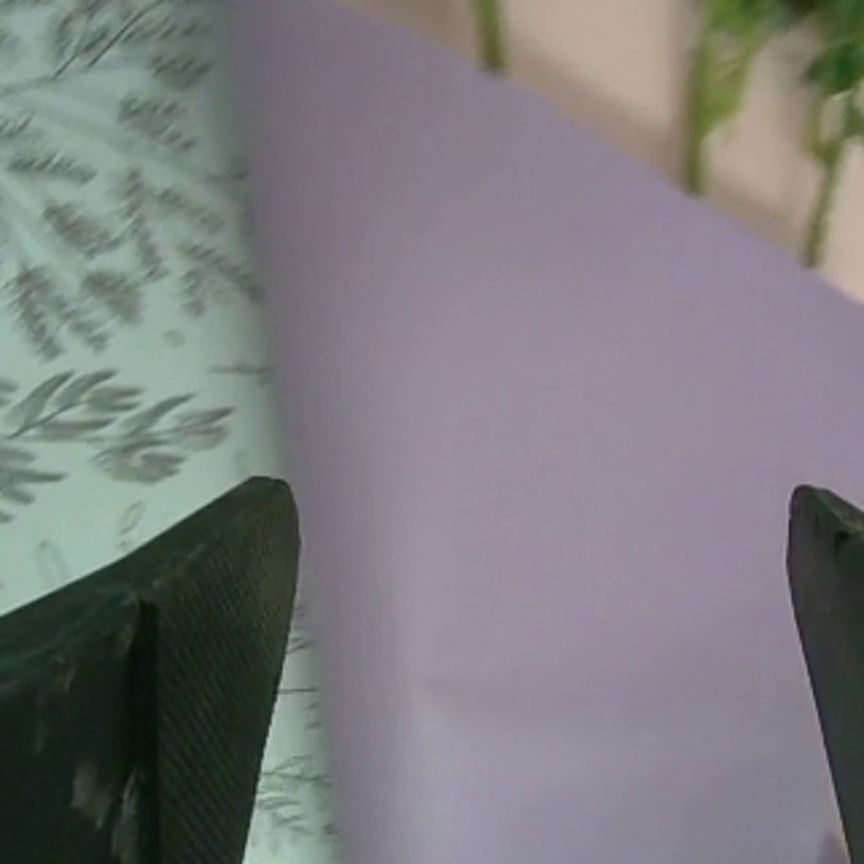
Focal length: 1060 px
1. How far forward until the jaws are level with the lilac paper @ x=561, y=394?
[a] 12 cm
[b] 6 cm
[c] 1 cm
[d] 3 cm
a
